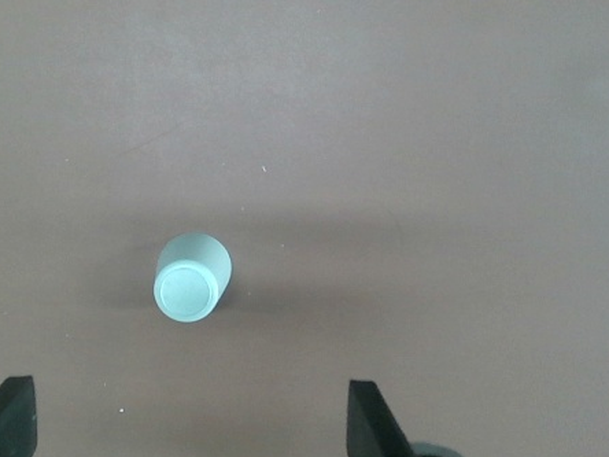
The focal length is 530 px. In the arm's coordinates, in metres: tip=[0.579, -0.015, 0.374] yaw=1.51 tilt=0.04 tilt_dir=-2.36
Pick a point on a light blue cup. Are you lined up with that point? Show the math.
Light blue cup: at (194, 266)
Where the gripper would land: (228, 224)
Gap right in the image ~ -0.028 m
Gap up in the image ~ -0.024 m
Image right, in the arm's axes = (cos(yaw), sin(yaw)) = (cos(1.51), sin(1.51)) = (0.061, 0.998)
Image up, in the arm's axes = (-sin(yaw), cos(yaw)) = (-0.998, 0.061)
Move = gap right * image right + gap up * image up = -0.028 * (0.061, 0.998) + (-0.024) * (-0.998, 0.061) = (0.022, -0.029) m
Goal = tip + move = (0.579, -0.015) + (0.022, -0.029) = (0.601, -0.044) m
Distance to move = sqrt(0.022**2 + (-0.029)**2) = 0.036 m
Lined up (within 0.02 m)? 0.036 >= 0.02, so no
